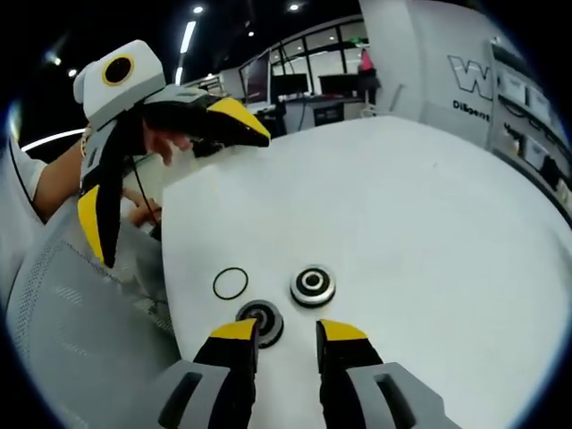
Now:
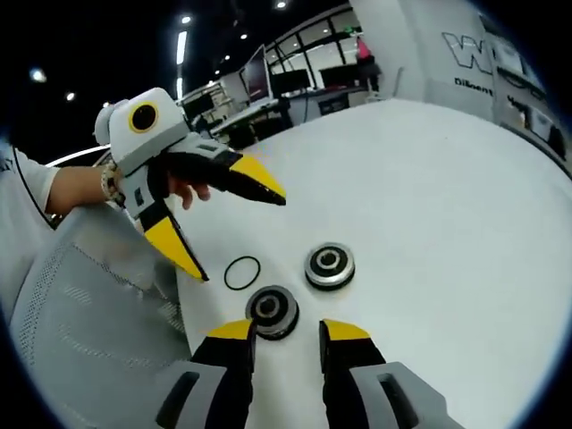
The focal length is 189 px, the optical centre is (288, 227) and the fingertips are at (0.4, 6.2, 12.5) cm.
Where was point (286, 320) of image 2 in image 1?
[273, 333]
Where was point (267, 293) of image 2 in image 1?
[255, 307]
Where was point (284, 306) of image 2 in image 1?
[271, 319]
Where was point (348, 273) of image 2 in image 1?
[330, 293]
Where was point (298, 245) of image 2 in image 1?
[283, 262]
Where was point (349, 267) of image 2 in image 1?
[331, 288]
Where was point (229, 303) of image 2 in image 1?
[219, 312]
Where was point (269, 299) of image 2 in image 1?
[257, 313]
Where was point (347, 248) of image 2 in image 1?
[330, 270]
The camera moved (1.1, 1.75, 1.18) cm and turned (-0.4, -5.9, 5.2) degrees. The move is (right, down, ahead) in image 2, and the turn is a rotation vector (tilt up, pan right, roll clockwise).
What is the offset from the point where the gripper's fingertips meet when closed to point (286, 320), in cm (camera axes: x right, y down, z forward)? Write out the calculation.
Same point in image 1: (273, 333)
Lens distortion: large, but it mostly cancels out here
With the camera's turn undone = (273, 333) rotated by (0.4, 5.9, -5.2) degrees = (302, 331)
Shift in x = 302 − 286 = 16 px
Pixels from centre = 302 − 288 = 14 px
Depth = (focal length × move right − pixels from centre × move ahead) ÷ shift = (189 × 1.1 − 14 × 1.18) ÷ 16 = (207.9 − 16.52) ÷ 16 = 191.38 ÷ 16 = 12.0 cm
Right of the camera ≈ -0.1 cm
Down from the camera ≈ 6.4 cm
Offset = (right, down, depth) − fingertips = (-0.1, 6.4, 12.0) − (0.4, 6.2, 12.5) = (-0.5, 0.2, -0.5) cm
Would the fingertips close on that exact spot? yes
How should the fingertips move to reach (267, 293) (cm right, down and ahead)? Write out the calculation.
Same point in image 1: (255, 307)
Lens distortion: small
With the camera's turn undone = (255, 307) rotated by (0.4, 5.9, -5.2) degrees = (282, 306)
Shift in x = 282 − 267 = 15 px
Pixels from centre = 282 − 288 = -6 px
Depth = (focal length × move right − pixels from centre × move ahead) ÷ shift = (189 × 1.1 − (-6) × 1.18) ÷ 15 = (207.9 − (-7.08)) ÷ 15 = 214.98 ÷ 15 = 14.3 cm
Right of the camera ≈ -1.6 cm
Down from the camera ≈ 5.2 cm
Offset = (right, down, depth) − fingertips = (-1.6, 5.2, 14.3) − (0.4, 6.2, 12.5) = (-2.0, -1.0, 1.8) cm
Would the fingertips close on that exact spot? no
